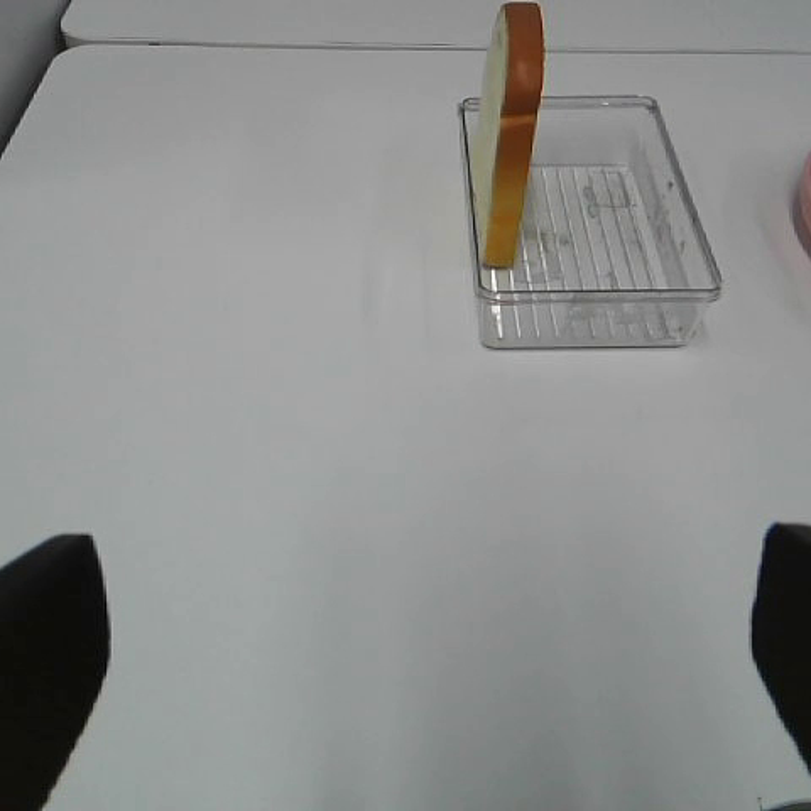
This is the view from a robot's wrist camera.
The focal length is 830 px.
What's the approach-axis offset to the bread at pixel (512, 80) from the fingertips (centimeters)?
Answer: about 36.5 cm
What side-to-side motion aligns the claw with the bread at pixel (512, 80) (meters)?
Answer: right: 0.049 m
